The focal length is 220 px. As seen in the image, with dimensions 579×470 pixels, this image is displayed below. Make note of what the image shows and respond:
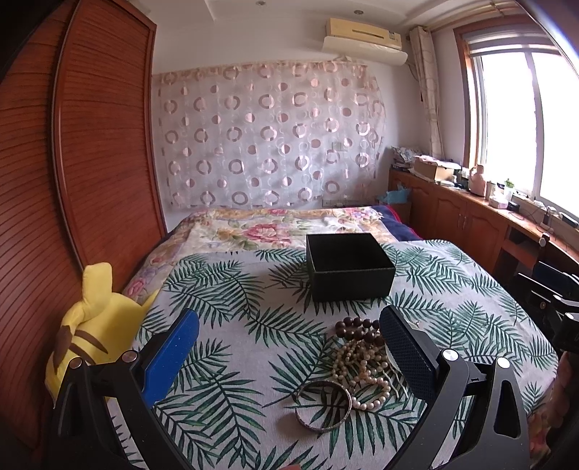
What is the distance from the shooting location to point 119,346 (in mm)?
370

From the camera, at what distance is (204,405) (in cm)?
18.1

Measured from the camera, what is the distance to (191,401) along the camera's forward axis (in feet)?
0.60

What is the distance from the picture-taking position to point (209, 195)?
210.6 centimetres

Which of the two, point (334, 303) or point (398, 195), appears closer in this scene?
point (334, 303)

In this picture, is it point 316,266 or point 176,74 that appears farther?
point 176,74

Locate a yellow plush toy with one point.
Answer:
(90,325)

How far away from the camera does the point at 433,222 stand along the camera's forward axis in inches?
61.29

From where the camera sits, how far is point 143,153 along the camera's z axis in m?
0.97

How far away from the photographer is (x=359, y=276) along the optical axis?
30.8 centimetres

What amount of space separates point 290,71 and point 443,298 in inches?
86.59

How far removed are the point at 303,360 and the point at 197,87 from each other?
2317mm

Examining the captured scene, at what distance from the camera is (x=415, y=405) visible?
165 mm

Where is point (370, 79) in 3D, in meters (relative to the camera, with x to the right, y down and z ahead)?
(0.829, -1.696, 1.676)

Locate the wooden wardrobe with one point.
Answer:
(72, 180)

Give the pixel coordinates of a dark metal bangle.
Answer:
[323,404]

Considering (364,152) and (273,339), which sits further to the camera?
(364,152)

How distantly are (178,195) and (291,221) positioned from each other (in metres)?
1.38

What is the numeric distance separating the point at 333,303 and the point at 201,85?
224.0 centimetres

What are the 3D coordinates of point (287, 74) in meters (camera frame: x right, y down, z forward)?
(-0.011, -1.620, 1.637)
